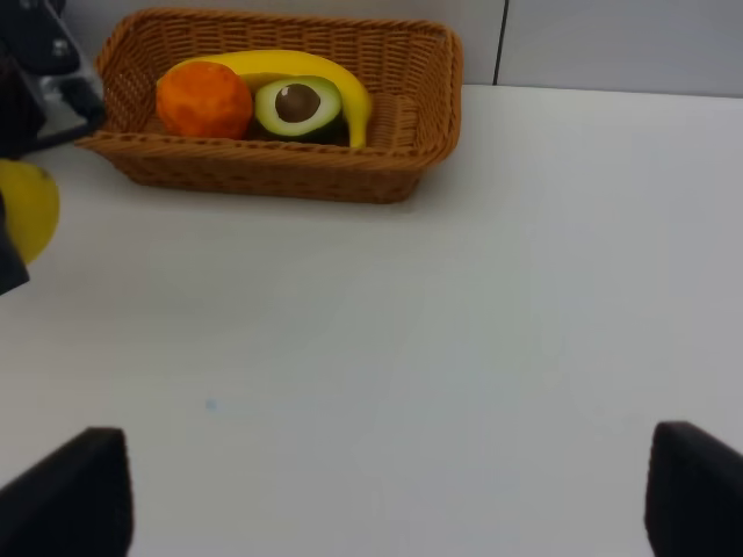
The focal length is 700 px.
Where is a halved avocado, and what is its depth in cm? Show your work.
Pixel: (297, 109)
Edges: (255, 109), (341, 109)
Apparent size = 341 − 255 = 86 px
Physical size ≈ 7.2 cm
Distance = focal length × physical size / apparent size = 700 × 7.2 / 86 = 58.6 cm
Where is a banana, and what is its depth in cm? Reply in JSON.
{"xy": [259, 69], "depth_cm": 60.1}
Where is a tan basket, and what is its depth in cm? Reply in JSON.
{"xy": [406, 60], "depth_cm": 63.3}
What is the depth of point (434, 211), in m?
0.558
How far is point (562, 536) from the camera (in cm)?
37.8
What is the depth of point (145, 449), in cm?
41.4
